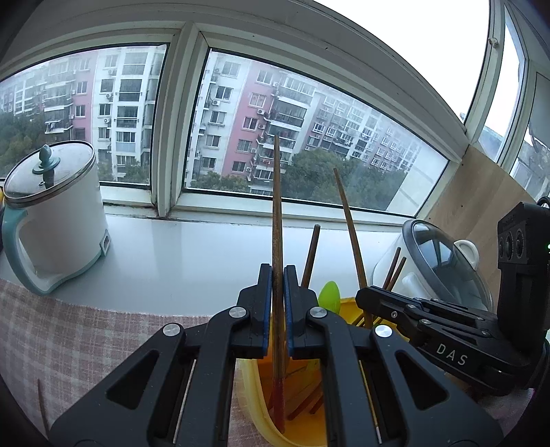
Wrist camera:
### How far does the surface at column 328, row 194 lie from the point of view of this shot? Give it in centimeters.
approximately 54.1 centimeters

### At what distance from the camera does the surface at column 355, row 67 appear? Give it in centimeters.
approximately 27.4 centimeters

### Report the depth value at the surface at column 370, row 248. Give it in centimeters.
approximately 51.1 centimeters

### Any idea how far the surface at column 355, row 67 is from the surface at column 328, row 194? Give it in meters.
approximately 0.330 meters

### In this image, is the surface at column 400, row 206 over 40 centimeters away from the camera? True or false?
true

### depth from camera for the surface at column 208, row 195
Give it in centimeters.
approximately 43.3 centimeters

